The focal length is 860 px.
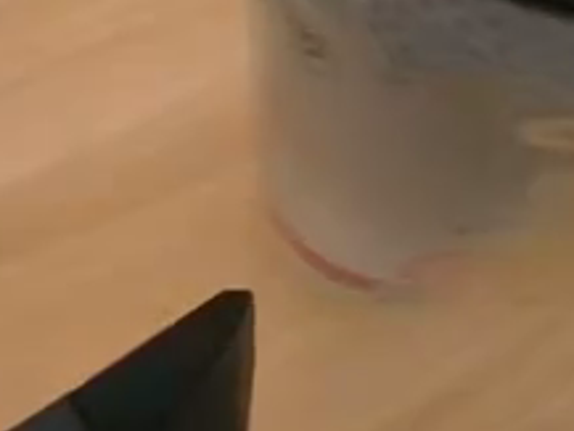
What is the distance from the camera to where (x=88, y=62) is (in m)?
0.22

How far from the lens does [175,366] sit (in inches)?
3.28

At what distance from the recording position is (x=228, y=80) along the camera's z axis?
22.3 centimetres

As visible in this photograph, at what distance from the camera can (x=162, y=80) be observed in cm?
22.2

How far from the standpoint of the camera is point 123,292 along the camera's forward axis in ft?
0.69

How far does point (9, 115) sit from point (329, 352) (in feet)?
0.35

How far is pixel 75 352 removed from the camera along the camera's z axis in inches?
8.34

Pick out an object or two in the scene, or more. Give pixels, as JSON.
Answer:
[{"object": "white can", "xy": [406, 88]}]

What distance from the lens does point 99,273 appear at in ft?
0.69

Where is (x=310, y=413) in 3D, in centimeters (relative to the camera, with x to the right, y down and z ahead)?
(0.7, 5.5, 23.9)

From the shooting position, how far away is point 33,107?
0.22 metres

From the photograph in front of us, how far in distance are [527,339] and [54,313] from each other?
131 mm

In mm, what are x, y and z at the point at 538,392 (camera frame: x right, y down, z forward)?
(73, 51, 247)
